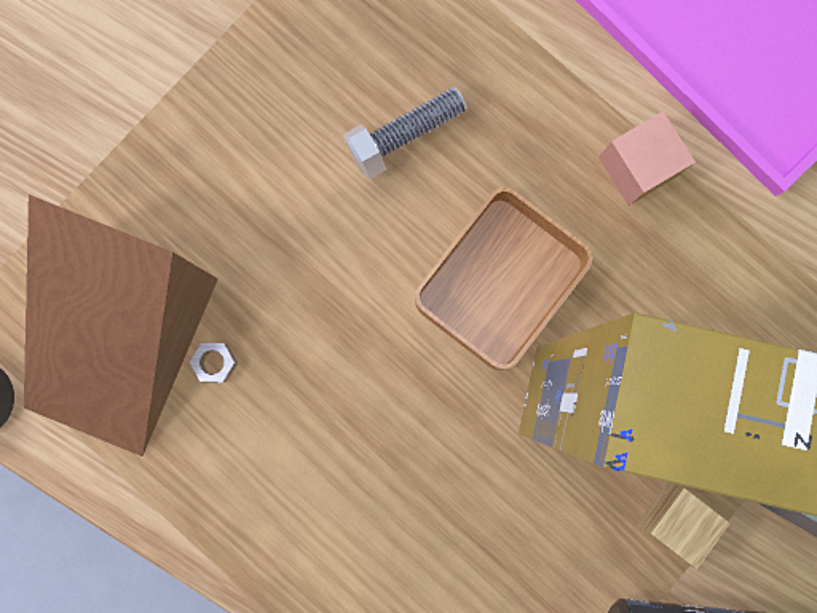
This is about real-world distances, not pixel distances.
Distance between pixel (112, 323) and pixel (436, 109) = 25 centimetres
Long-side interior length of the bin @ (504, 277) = 9 centimetres
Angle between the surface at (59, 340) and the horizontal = 41 degrees
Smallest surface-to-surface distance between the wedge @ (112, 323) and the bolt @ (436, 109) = 12 centimetres
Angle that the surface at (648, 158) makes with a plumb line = 90 degrees
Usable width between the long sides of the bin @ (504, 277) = 8 centimetres
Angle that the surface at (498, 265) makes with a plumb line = 90 degrees
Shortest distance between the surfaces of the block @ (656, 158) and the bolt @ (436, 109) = 10 centimetres
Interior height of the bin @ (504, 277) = 3 centimetres
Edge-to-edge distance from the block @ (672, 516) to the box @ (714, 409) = 1 centimetre
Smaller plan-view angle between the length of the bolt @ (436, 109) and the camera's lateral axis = 30 degrees
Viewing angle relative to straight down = 6 degrees
